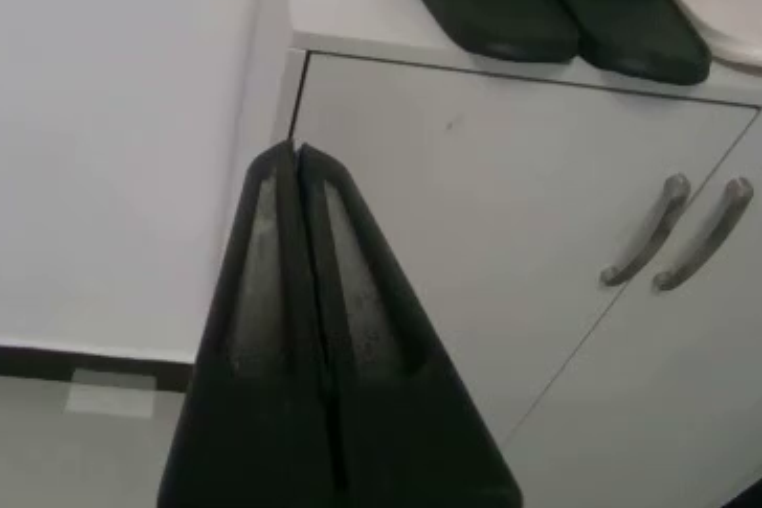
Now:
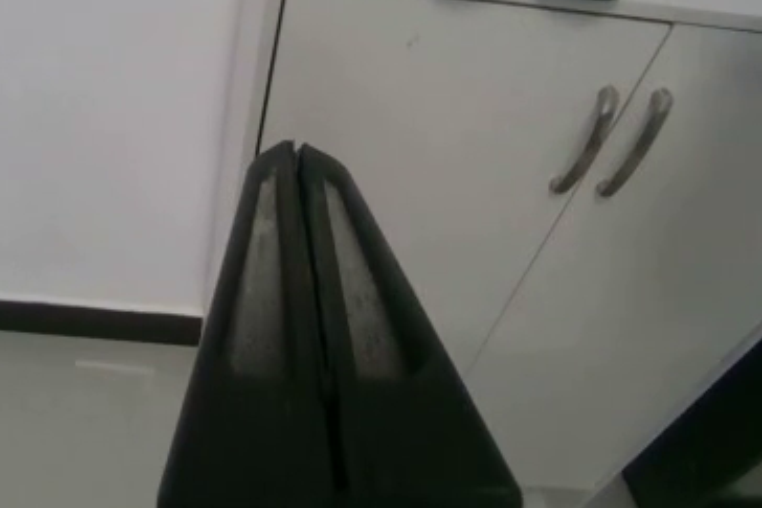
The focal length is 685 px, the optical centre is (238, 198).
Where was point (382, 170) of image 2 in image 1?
[411, 260]
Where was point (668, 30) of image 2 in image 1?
[755, 115]
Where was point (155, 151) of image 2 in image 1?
[156, 198]
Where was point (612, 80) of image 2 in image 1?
[683, 168]
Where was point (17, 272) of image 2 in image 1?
[7, 317]
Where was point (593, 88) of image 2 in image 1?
[660, 177]
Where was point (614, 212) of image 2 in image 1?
[672, 307]
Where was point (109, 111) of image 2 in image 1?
[106, 156]
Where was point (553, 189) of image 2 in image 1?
[605, 280]
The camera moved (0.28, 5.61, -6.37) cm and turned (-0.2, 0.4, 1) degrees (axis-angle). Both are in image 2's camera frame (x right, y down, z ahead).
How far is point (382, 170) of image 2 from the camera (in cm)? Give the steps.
Match in image 1: (411, 260)
Lens distortion: small
Corrected for the turn = (411, 260) rotated by (0.2, -0.4, -1) degrees = (407, 255)
Parallax in y = 255 − 170 = 85 px
Pixels from centre = 255 − 198 = 57 px
Depth = (focal length × move down − pixels from centre × move ahead) / parallax = (685 × 5.61 − 57 × (-6.37)) / 85 = (3842.85 − (-363.09)) / 85 = 4205.94 / 85 = 49.5 cm
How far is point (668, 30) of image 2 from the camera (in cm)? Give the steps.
Match in image 1: (755, 115)
Lens distortion: too large to triangulate
Estimated depth ≈ 42.9 cm
